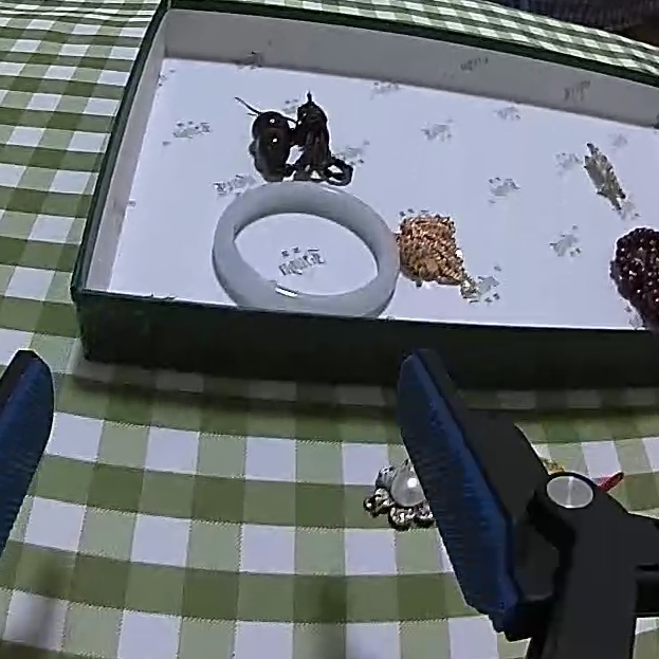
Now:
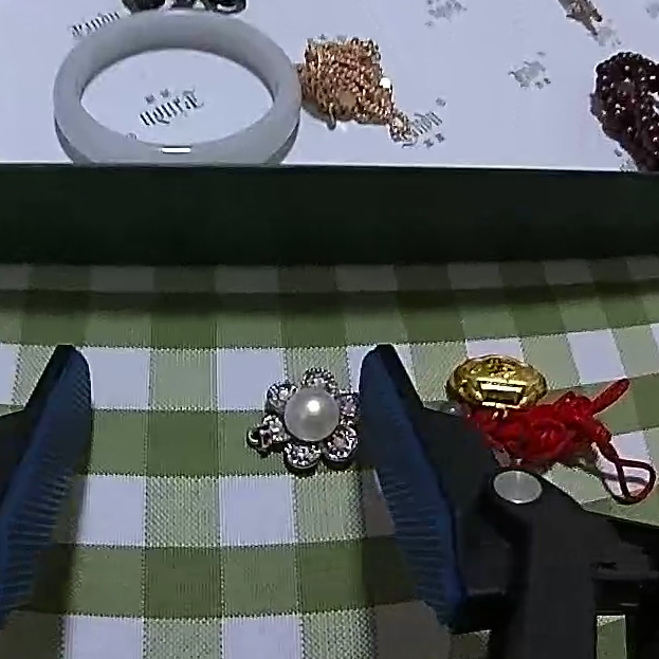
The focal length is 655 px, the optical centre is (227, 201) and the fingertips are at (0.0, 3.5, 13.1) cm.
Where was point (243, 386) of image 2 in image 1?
[360, 468]
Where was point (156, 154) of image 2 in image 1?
[297, 303]
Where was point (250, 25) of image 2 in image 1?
[357, 199]
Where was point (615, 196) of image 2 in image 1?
[622, 345]
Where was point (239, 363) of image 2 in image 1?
[357, 452]
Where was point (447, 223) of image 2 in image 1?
[500, 363]
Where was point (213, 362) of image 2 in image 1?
[339, 451]
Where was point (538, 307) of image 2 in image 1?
[561, 424]
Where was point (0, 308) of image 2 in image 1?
[181, 404]
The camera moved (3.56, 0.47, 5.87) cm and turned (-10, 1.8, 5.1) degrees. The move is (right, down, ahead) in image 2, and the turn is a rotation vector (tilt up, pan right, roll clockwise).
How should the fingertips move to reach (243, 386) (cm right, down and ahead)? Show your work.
Same point in image 1: (360, 468)
Lens distortion: too large to triangulate
Depth by eye ≈ 13.3 cm
Right of the camera = (x − centre x) × depth ÷ focal length = (243 − 227) × 13.3 ÷ 655 = 0.3 cm
Down from the camera = (y − centre y) × depth ÷ focal length = (386 − 201) × 13.3 ÷ 655 = 3.8 cm
Offset = (right, down, depth) − fingertips = (0.3, 3.8, 13.3) − (0.0, 3.5, 13.1) = (0.3, 0.3, 0.2) cm
Between the fingers? yes
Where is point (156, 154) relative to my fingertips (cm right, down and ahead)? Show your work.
Same point in image 1: (297, 303)
Lens distortion: small
Corrected for the turn = (297, 303) rotated by (10, -1.8, -5.1) degrees = (279, 182)
Shift in x = 279 − 156 = 123 px
Pixels from centre = 279 − 227 = 52 px
Depth = (focal length × move right − pixels from centre × move ahead) ÷ shift = (655 × 3.56 − 52 × 5.87) ÷ 123 = (2331.8 − 305.24) ÷ 123 = 2026.56 ÷ 123 = 16.5 cm
Right of the camera = (x − centre x) × depth ÷ focal length = (156 − 227) × 16.5 ÷ 655 = -1.8 cm
Down from the camera = (y − centre y) × depth ÷ focal length = (154 − 201) × 16.5 ÷ 655 = -1.2 cm
Offset = (right, down, depth) − fingertips = (-1.8, -1.2, 16.5) − (0.0, 3.5, 13.1) = (-1.8, -4.7, 3.4) cm
Between the fingers? no
